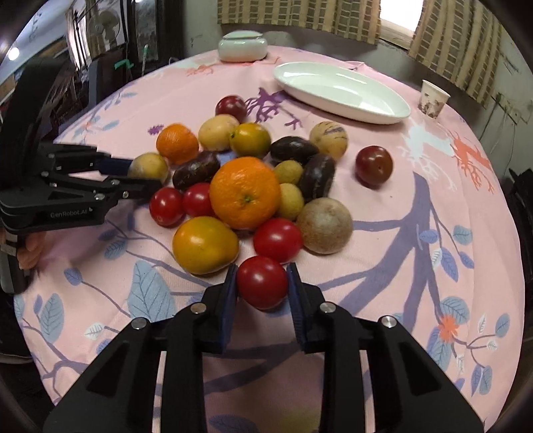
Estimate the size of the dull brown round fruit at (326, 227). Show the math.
Physical span ~ 3.9 cm
Edges: (316, 199), (335, 252)
Span in pixels = sqrt((335 - 316)**2 + (252 - 199)**2) = 56 px
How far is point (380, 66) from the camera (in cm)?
69.6
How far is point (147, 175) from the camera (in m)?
0.156
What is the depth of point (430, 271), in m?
0.131
